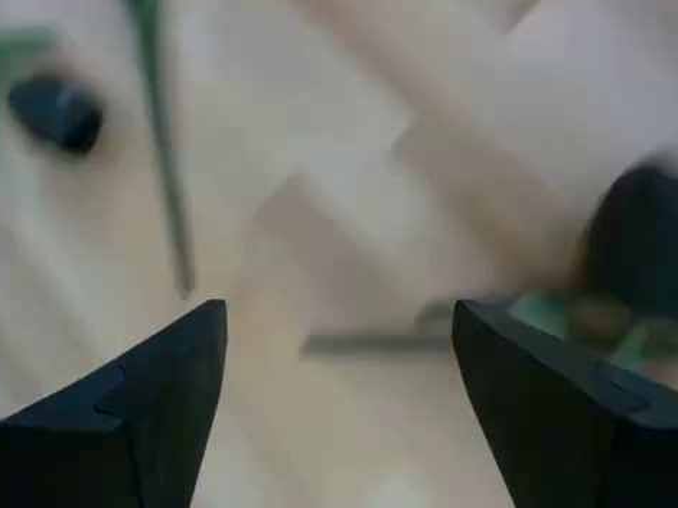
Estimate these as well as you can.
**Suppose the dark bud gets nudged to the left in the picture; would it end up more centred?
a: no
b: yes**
b

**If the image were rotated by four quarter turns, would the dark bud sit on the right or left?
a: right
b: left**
a

